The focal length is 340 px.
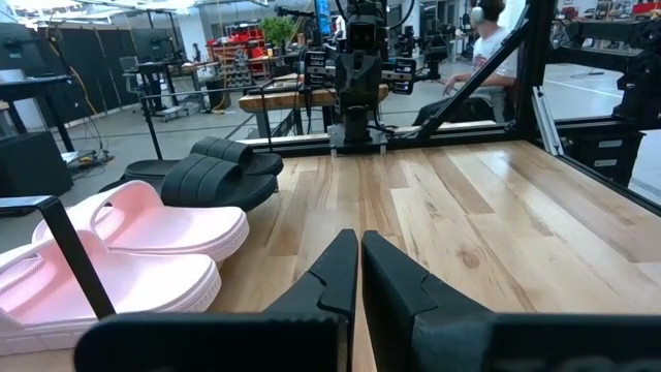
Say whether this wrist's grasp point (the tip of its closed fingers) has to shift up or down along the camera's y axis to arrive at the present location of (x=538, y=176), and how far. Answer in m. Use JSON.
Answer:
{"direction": "up", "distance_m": 0.041}

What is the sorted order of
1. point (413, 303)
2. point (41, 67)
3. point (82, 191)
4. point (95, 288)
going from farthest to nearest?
point (41, 67) > point (82, 191) > point (95, 288) > point (413, 303)

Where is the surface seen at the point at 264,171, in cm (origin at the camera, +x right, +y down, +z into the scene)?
(-9.9, -2.7, 48.9)

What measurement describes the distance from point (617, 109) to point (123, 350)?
3.379ft

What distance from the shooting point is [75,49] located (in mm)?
3913

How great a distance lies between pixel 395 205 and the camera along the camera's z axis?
1.697ft

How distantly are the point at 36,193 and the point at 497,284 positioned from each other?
3581mm

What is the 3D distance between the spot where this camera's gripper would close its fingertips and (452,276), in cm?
28.6

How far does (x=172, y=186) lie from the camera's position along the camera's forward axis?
0.399 metres

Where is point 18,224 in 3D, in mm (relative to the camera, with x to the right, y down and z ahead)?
(-2401, 271, 2527)

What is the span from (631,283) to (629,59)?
0.612 metres

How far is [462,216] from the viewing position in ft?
1.540

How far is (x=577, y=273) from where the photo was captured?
345mm

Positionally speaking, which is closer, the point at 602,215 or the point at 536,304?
the point at 536,304

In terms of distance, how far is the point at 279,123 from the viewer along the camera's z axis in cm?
218.6

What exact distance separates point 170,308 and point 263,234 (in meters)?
0.206

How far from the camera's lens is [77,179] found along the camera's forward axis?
3.303 metres

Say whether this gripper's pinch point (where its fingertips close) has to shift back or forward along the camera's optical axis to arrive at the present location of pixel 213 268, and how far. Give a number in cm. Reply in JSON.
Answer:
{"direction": "forward", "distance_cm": 20.1}

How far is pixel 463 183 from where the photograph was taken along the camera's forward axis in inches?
22.30

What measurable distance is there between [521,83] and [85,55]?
4.983 metres

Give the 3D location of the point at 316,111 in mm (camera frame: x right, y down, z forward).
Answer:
(-106, -513, 2202)

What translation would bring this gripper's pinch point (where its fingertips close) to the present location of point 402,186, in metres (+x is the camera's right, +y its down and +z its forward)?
(0.110, -0.024, 0.470)

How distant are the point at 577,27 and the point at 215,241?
863 mm

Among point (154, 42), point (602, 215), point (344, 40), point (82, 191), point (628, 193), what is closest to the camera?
point (602, 215)

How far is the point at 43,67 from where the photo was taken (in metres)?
3.490

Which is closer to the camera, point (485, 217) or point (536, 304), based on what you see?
point (536, 304)

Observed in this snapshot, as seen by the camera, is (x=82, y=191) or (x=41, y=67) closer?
(x=82, y=191)
